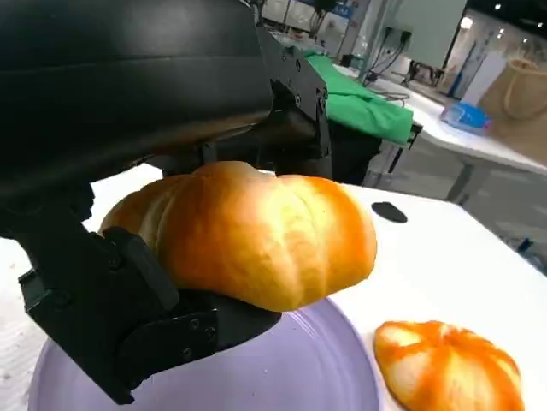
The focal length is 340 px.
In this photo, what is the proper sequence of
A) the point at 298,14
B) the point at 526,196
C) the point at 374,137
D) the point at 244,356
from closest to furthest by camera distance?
the point at 244,356 < the point at 374,137 < the point at 526,196 < the point at 298,14

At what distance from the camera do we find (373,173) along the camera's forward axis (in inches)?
33.19

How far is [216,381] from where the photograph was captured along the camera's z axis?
8.49 inches

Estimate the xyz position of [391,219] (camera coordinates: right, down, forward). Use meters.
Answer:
(0.170, 0.019, 0.506)

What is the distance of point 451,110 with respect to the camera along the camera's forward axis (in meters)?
1.119

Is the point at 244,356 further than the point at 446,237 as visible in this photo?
No

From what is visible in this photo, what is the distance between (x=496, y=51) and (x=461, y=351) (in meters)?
6.251

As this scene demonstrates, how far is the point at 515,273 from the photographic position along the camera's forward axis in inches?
18.36

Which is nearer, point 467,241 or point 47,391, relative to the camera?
point 47,391

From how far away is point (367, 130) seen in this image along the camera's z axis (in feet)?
2.490

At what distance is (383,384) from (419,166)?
315.8 cm

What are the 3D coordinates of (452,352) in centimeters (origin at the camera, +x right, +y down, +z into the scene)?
(12.4, 10.3, 23.6)

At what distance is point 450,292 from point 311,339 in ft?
0.687

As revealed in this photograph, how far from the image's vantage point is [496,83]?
1.085 meters

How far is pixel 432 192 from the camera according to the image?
2.788 metres

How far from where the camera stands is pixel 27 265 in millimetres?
256

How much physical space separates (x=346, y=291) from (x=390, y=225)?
0.627ft

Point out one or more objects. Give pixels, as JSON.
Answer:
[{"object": "roll", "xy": [257, 232]}]
